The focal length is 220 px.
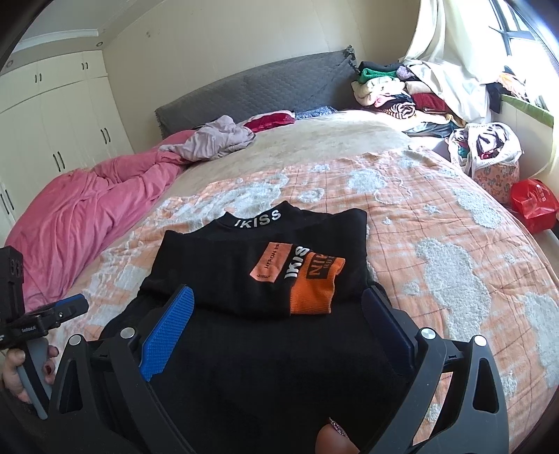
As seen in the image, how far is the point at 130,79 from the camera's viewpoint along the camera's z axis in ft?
5.847

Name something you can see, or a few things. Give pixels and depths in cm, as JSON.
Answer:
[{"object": "orange-and-white blanket", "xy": [436, 223], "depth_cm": 28.3}, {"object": "orange cuff", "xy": [314, 283], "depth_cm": 25.2}]

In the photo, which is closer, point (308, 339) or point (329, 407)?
point (329, 407)

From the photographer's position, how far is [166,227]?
0.491 metres

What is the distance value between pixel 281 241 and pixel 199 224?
0.784ft

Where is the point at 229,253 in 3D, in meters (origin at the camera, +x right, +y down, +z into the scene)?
(-0.078, 0.039, 0.337)

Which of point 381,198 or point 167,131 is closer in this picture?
point 381,198

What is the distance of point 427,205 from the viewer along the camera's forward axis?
12.80 inches

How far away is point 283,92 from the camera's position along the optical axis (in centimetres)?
171.0

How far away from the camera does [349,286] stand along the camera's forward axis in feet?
0.773

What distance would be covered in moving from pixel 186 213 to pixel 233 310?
407 mm

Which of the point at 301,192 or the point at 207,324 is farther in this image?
the point at 301,192

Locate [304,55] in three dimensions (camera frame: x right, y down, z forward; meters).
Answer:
(0.266, -1.760, 1.639)

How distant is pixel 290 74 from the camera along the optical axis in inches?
63.96

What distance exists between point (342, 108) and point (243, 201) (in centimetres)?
171.1

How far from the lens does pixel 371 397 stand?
0.124 meters

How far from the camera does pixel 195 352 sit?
0.203 metres

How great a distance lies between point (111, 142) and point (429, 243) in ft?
10.307
